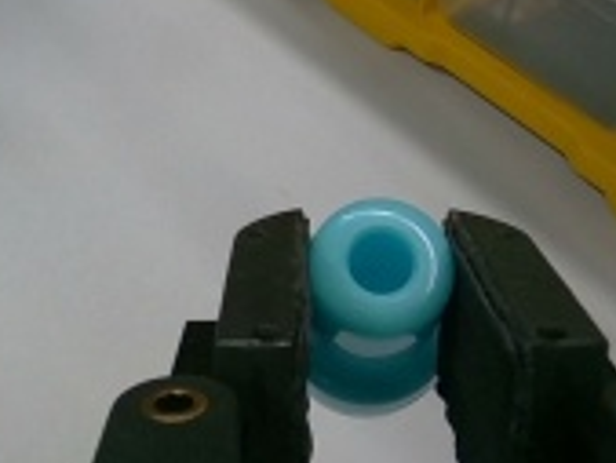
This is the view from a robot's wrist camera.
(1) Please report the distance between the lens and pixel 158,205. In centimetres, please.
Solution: 33.9 cm
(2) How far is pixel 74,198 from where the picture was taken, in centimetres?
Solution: 34.0 cm
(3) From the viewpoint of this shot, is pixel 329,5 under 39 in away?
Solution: yes
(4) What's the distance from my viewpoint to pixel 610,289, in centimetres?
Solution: 31.8 cm
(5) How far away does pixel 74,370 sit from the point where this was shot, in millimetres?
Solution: 291 mm
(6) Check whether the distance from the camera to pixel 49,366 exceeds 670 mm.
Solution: no
